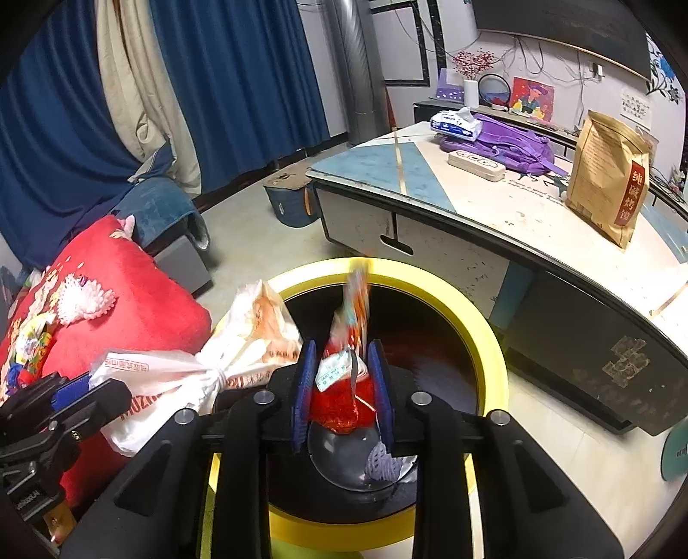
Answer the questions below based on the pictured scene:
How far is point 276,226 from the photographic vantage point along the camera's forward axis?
1365mm

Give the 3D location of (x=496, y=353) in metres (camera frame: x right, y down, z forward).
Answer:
(0.122, 0.056, 0.178)

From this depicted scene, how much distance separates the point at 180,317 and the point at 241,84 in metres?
1.958

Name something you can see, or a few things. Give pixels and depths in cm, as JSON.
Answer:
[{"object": "blanket", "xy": [154, 308], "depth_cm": 20.4}, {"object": "red snack wrapper", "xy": [344, 386], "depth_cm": 9.8}]

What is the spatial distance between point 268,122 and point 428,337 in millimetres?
1996

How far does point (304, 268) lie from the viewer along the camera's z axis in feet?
0.944

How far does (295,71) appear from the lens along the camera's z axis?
4.933ft

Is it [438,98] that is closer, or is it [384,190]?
[384,190]

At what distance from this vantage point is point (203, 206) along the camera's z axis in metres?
1.745

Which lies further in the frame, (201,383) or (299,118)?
(299,118)

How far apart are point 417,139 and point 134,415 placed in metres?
0.999

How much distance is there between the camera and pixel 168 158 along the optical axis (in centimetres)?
121.1

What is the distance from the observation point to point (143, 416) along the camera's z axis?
9.8 centimetres

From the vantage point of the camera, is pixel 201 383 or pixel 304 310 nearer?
pixel 201 383

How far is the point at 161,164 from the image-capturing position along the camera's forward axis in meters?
1.180

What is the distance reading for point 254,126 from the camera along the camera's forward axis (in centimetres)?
164.6

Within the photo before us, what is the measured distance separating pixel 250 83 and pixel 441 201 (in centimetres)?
176.9

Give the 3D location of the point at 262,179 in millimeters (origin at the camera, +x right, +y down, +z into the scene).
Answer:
(-632, -829, 1933)
